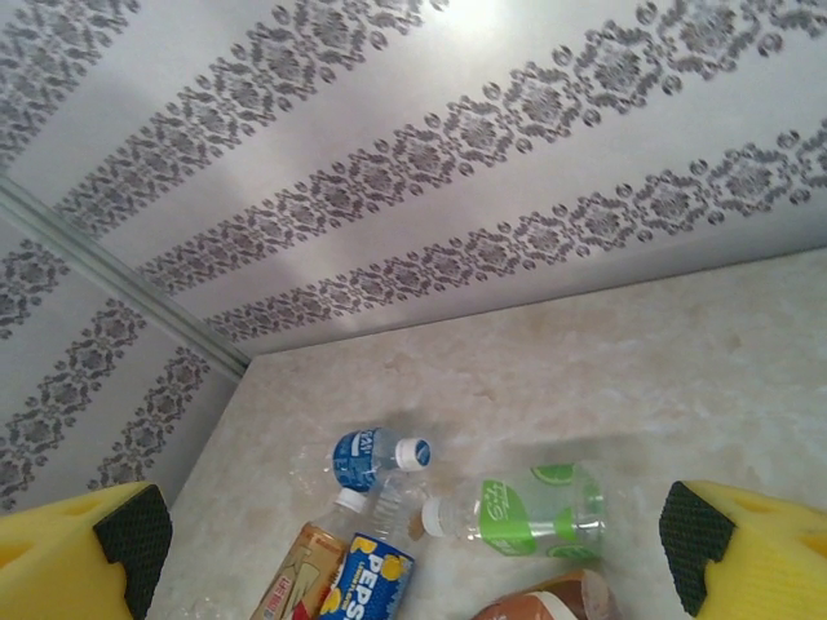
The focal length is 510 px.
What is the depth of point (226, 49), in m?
0.445
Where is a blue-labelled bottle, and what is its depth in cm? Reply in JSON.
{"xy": [352, 461], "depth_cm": 49.2}
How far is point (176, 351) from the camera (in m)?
0.861
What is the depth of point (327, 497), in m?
0.566
